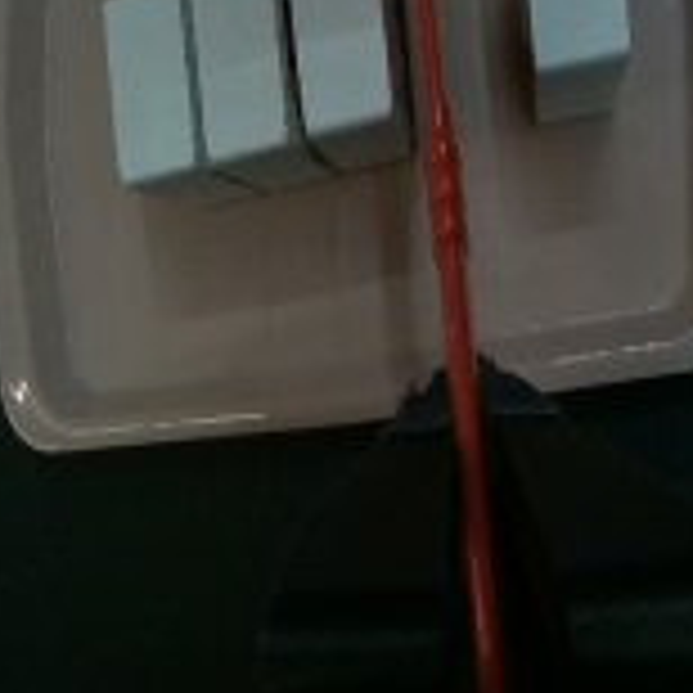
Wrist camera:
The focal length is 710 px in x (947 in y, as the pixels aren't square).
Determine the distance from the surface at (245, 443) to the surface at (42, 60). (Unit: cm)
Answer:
It's about 10.8 centimetres.
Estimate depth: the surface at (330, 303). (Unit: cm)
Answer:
19.6 centimetres or so.
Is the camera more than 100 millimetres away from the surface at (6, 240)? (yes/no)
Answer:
Yes
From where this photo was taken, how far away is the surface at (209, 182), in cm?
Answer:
17.9 centimetres.
